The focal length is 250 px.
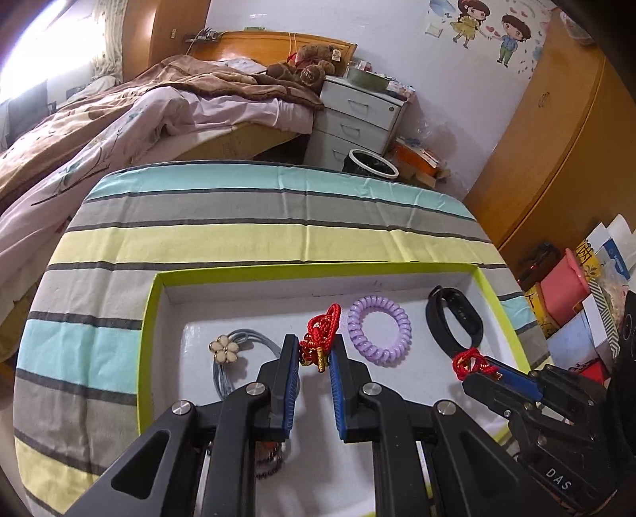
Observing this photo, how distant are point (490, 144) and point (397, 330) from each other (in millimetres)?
1644

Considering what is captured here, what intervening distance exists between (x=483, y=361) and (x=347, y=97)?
47.38 inches

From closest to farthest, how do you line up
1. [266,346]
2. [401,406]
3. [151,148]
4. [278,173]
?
1. [401,406]
2. [266,346]
3. [278,173]
4. [151,148]

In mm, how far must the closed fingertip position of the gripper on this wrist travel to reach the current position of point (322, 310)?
44

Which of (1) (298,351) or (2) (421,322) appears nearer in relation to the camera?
(1) (298,351)

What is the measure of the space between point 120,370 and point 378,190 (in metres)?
0.340

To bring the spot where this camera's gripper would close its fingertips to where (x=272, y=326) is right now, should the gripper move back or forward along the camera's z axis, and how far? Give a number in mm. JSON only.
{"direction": "forward", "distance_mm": 27}

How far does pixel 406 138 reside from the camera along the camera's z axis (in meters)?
1.258

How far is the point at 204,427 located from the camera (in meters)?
0.065

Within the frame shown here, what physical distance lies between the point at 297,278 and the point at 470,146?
163.8 centimetres

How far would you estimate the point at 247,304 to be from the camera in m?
0.160

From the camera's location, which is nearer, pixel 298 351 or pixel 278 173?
pixel 298 351

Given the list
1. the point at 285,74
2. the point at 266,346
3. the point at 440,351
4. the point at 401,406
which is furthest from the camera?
the point at 285,74

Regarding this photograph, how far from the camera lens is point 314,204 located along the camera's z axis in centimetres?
25.4

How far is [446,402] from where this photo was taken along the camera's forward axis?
0.221 ft

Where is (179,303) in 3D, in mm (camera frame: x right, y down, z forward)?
(-90, 16, 144)

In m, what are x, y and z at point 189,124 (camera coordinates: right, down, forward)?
(-0.376, -0.459, 0.549)

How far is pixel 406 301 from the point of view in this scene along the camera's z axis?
198 millimetres

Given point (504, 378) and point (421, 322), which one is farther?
point (421, 322)

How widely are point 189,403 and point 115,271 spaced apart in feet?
0.490

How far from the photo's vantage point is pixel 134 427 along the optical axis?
0.092 meters

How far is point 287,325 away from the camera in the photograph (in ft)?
0.526

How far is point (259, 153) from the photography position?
90.2cm

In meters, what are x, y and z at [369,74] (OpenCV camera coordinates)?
(0.251, -0.939, 0.813)

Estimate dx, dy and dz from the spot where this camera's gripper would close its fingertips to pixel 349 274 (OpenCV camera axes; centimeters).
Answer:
(2.5, -3.8, 4.3)

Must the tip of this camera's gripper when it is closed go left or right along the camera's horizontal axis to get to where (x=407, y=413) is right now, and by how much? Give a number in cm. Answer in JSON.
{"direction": "right", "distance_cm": 3.0}

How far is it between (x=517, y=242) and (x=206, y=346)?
3.418ft
